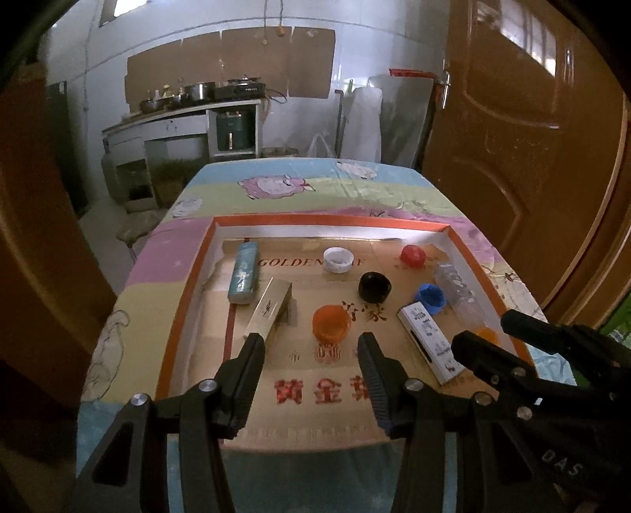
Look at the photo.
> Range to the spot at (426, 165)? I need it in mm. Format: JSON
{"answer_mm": 965}
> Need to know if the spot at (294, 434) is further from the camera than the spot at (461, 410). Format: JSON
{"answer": true}
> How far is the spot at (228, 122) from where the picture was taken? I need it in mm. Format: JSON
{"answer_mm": 1317}
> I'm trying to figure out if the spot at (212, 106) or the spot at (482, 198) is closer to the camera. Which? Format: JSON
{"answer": "spot at (482, 198)"}
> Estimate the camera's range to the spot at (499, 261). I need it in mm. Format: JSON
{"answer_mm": 301}
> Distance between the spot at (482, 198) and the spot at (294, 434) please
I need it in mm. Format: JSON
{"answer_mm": 835}
